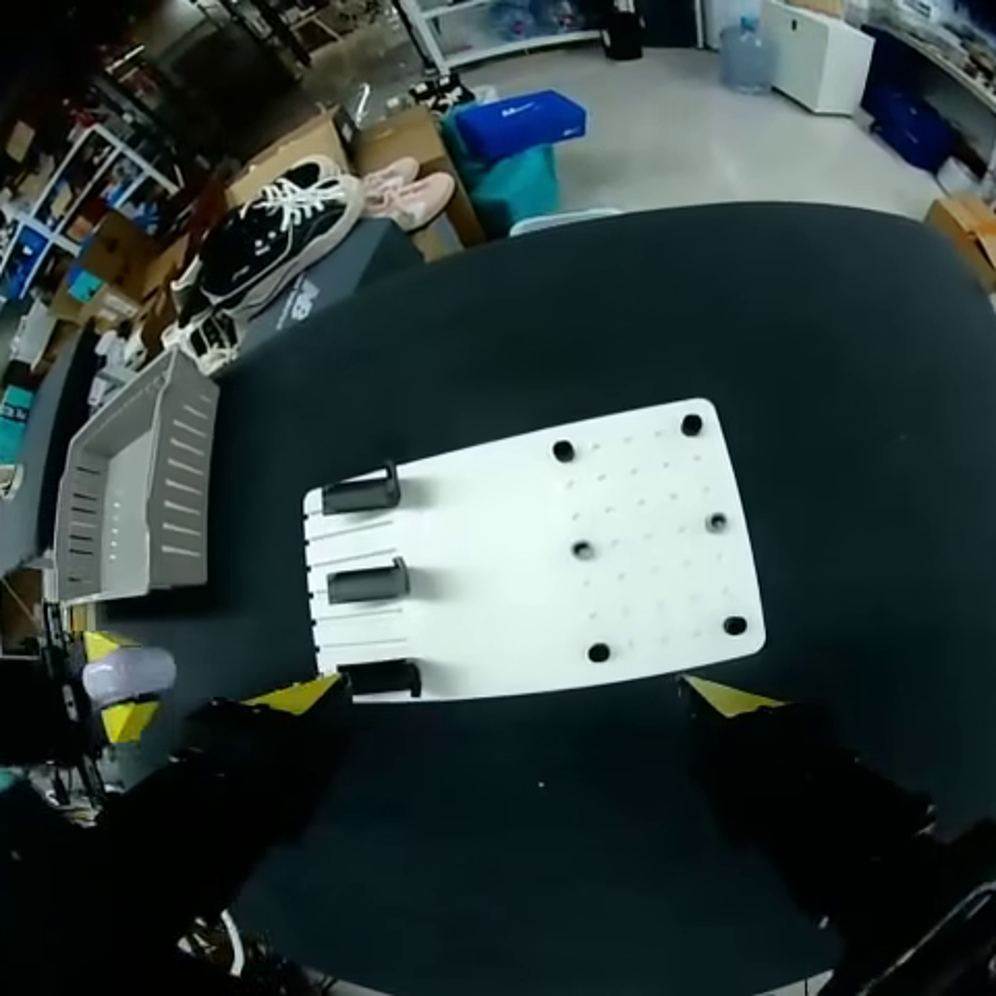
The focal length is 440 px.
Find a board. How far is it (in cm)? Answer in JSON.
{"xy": [550, 550], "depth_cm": 26.0}
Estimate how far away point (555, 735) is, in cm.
24.7
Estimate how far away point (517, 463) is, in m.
0.274
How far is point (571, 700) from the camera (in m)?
0.249
